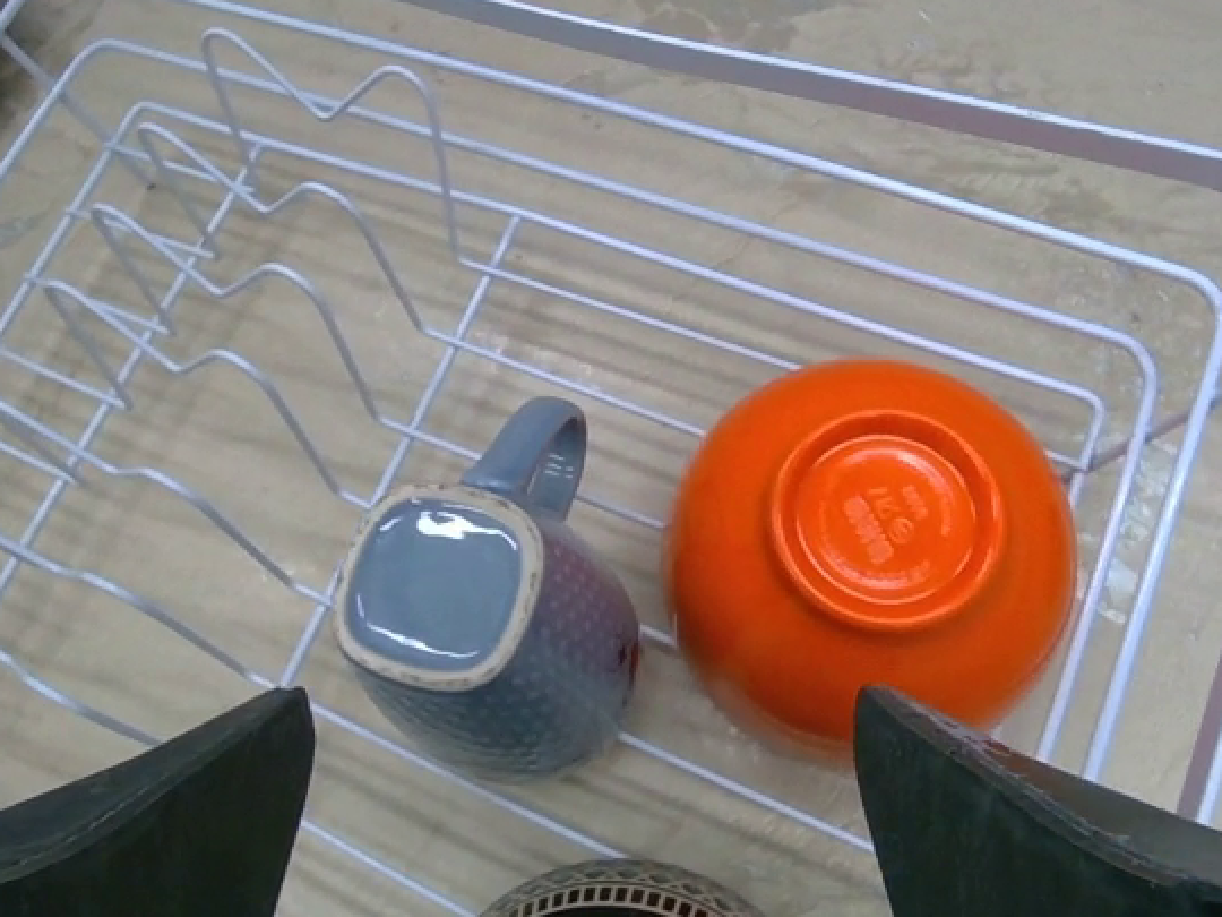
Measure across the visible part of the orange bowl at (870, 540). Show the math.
Physical size ≈ 9.8 cm
Edge pixels: (668, 592), (1068, 512)
Size in pixels = √((1068 - 668)² + (592 - 512)²) = 408 px
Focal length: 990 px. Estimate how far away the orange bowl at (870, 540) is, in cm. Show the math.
Depth = focal length × physical size / size in pixels = 990 × 9.8 / 408 = 23.8 cm
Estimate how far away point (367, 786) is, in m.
0.305
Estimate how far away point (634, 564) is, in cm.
31.4
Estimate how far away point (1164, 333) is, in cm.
30.7
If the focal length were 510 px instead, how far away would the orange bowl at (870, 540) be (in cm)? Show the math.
Depth = focal length × physical size / size in pixels = 510 × 9.8 / 408 = 12.2 cm
